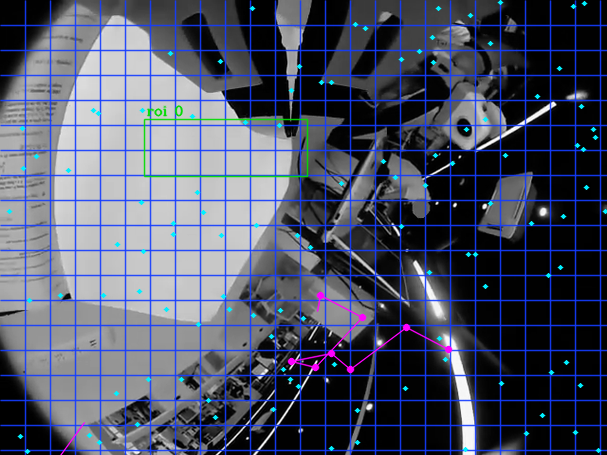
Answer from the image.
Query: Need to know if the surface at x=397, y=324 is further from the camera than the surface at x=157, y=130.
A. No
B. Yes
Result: B. Yes
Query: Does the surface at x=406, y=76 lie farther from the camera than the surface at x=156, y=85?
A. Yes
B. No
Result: A. Yes
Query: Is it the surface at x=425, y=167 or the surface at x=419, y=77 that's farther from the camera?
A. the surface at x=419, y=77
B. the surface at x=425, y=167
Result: B. the surface at x=425, y=167
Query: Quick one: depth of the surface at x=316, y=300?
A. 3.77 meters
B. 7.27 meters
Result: A. 3.77 meters
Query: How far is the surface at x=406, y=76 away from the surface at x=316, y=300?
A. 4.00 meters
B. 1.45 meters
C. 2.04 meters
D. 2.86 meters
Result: A. 4.00 meters
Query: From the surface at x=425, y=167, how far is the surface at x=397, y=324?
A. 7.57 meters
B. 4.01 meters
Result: B. 4.01 meters
